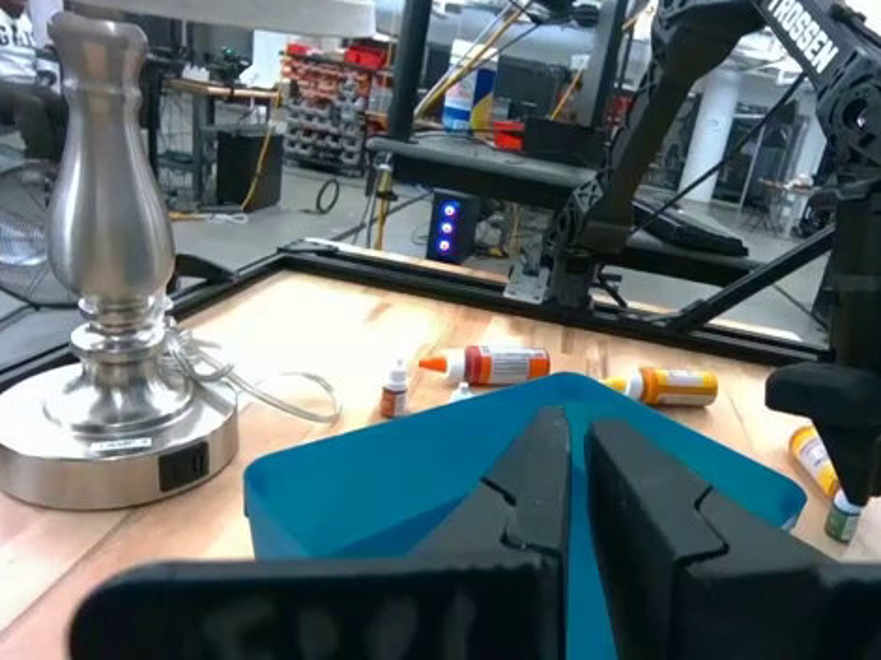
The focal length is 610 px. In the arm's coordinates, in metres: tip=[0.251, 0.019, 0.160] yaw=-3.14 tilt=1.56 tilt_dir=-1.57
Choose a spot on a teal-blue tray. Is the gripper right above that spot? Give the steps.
Teal-blue tray: pixel (395, 481)
Going straight down, the gripper lands: below the image
Error right in the image ≈ -0.060 m
Error up in the image ≈ 0.203 m
Image right, in the arm's axes = (cos(yaw), sin(yaw)) = (cos(-3.14), sin(-3.14)) = (-1.000, -0.002)
Image up, in the arm's axes = (-sin(yaw), cos(yaw)) = (0.002, -1.000)
Move = error right × image right + error up × image up = -0.060 × (-1.000, -0.002) + 0.203 × (0.002, -1.000) = (0.060, -0.203) m
New position = tip + move = (0.251, 0.019) + (0.060, -0.203) = (0.311, -0.184) m
Length of the move = √(0.060² + (-0.203)²) = 0.212 m
Lined up (within 0.02 m)? 0.212 ≥ 0.02, so no
